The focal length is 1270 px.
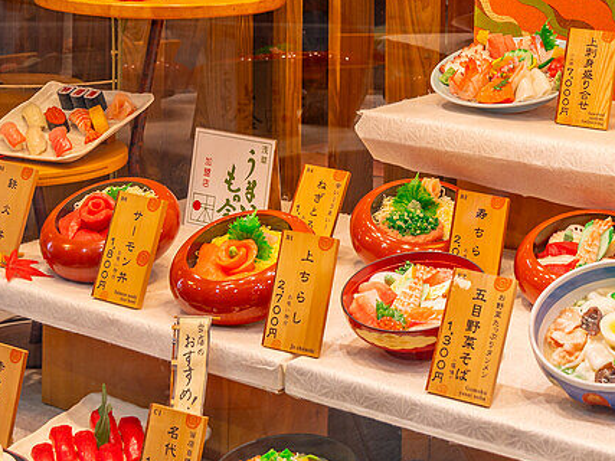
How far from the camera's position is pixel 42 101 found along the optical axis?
3.12m

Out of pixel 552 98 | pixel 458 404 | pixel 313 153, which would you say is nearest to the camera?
pixel 458 404

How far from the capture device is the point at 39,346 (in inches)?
126

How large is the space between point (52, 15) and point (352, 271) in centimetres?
124

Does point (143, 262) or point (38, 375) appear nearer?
point (143, 262)

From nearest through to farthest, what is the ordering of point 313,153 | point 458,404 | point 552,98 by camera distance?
point 458,404
point 552,98
point 313,153

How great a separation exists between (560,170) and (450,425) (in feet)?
1.91

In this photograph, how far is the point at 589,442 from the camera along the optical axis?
6.45 feet

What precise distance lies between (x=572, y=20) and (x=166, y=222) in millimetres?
965

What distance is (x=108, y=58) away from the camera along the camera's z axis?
10.9 ft

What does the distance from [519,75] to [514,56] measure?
4cm

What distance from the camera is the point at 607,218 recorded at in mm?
2413

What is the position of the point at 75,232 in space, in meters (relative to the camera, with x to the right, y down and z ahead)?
(-0.49, 0.00, 2.67)

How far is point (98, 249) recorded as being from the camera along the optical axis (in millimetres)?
2628

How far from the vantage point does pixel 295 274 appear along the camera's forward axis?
2.34 meters

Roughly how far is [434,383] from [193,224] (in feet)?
3.07

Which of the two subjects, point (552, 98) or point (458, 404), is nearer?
point (458, 404)

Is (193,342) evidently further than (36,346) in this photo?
No

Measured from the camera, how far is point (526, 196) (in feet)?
8.88

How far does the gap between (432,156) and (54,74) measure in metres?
1.18

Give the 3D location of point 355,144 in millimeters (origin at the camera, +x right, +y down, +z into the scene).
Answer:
(111, -199, 2930)

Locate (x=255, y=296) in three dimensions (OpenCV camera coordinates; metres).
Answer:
(-0.10, 0.12, 2.41)

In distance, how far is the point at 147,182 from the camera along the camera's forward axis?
277 centimetres
